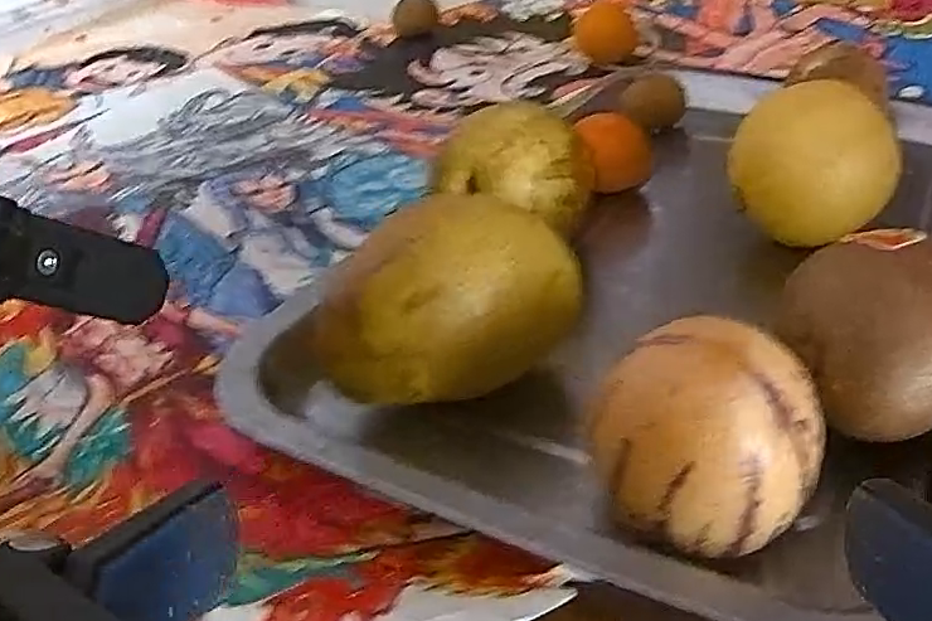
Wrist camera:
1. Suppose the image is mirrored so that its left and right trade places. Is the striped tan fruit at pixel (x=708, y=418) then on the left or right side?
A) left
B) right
A) left
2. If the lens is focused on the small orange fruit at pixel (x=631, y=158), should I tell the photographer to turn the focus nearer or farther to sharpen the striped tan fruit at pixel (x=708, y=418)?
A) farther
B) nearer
B) nearer
